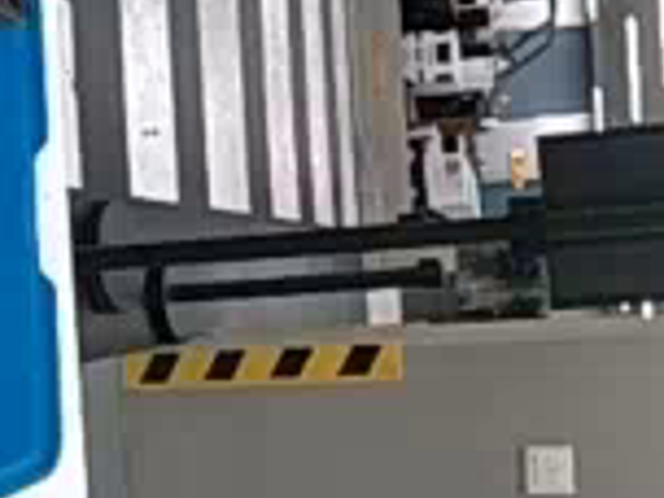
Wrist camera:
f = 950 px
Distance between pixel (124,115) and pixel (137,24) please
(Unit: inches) Looks like 13.1 inches.
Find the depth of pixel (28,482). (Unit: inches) 21.7 inches from the camera.
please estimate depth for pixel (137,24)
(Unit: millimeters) 2983 millimeters, roughly.
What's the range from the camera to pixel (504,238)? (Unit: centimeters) Maybe 173.7 centimeters.
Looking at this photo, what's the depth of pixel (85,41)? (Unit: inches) It's roughly 102.8 inches from the lens.
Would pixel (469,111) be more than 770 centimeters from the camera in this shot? yes
